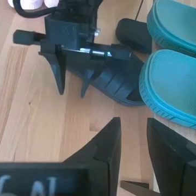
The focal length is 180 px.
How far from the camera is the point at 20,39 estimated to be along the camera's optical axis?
0.286 meters

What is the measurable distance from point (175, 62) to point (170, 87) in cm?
3.4

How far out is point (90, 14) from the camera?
24.8 cm

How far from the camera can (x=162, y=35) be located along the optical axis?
8.03 inches

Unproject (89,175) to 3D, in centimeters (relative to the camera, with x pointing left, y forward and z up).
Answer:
(0.2, 3.7, -1.6)

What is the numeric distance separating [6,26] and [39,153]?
29.6cm

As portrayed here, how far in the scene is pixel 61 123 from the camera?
332 mm

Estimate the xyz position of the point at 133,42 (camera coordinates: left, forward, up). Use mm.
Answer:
(-86, 415, 132)

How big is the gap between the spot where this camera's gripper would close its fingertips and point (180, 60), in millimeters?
124

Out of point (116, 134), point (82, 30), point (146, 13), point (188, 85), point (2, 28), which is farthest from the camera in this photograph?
point (146, 13)

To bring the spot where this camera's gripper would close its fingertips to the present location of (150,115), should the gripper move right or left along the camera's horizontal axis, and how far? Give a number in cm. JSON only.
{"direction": "right", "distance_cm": 8.5}

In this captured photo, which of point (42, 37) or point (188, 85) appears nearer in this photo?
point (188, 85)

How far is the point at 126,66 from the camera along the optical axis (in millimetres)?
325

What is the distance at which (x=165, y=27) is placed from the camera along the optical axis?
0.202 metres

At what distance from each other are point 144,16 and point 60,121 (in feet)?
1.207

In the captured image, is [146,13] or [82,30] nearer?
[82,30]

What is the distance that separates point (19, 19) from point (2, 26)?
39mm

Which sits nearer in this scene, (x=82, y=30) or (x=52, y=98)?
(x=82, y=30)

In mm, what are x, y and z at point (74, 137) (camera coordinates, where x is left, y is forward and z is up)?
(41, 323, -70)

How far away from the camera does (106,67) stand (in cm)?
31.2

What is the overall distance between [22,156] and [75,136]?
0.292ft

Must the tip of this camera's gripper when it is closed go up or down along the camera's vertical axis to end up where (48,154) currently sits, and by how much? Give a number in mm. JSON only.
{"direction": "down", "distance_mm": 76}

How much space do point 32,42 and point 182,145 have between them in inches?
10.91

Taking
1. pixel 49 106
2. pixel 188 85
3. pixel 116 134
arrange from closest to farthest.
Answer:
pixel 116 134 < pixel 188 85 < pixel 49 106

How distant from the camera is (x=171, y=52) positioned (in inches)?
7.54

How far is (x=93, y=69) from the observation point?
30.4 centimetres

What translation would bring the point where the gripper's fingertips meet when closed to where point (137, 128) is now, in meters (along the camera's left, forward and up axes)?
(-0.054, 0.234, -0.041)
